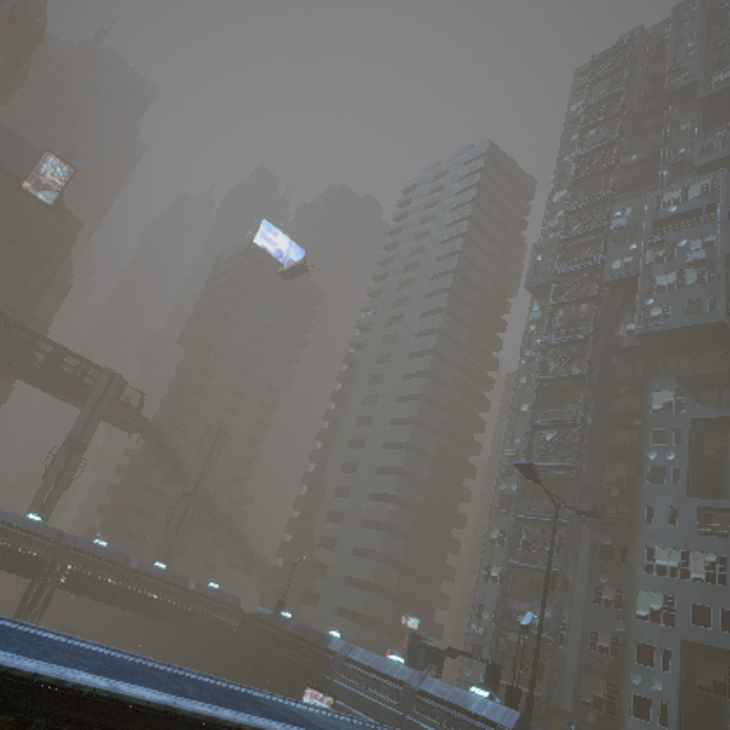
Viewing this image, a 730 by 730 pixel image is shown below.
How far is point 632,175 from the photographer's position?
5941 cm

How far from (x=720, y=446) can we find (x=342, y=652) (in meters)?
30.2

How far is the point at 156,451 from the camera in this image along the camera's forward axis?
63.4 m

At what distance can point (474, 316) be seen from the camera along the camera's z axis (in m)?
73.4

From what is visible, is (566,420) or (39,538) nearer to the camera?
(39,538)

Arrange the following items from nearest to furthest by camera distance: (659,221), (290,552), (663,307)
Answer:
(663,307)
(659,221)
(290,552)

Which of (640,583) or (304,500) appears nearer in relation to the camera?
(640,583)

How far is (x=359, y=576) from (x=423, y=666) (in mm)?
23237

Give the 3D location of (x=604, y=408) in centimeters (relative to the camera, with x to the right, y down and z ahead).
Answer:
(1920, 340, 4820)

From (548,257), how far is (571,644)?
118 ft

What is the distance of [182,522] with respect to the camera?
59.7m

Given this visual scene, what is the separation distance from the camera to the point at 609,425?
47.5 meters

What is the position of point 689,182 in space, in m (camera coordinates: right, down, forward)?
(27.23, -15.67, 50.26)

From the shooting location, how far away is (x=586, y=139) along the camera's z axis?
6708 cm

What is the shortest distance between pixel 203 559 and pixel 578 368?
53865 millimetres

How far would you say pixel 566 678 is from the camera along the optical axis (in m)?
39.3

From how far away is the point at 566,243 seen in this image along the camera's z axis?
190 ft

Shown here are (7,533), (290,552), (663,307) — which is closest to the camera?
(7,533)

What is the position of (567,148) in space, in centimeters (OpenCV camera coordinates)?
(2381, -2611, 6867)

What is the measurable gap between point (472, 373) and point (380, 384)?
1150 cm

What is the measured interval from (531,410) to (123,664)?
41.2 m

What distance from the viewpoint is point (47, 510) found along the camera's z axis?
50.5 metres

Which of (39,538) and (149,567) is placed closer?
(39,538)
